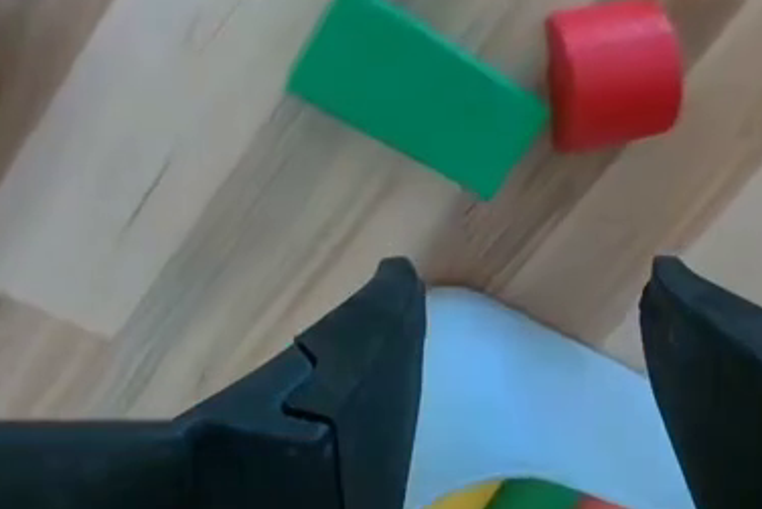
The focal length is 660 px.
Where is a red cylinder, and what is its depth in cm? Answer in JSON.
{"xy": [613, 71], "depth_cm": 16.1}
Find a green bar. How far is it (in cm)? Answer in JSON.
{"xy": [418, 88], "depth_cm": 15.8}
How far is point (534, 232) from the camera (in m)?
0.20
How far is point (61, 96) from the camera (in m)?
0.15
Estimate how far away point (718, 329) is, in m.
0.08
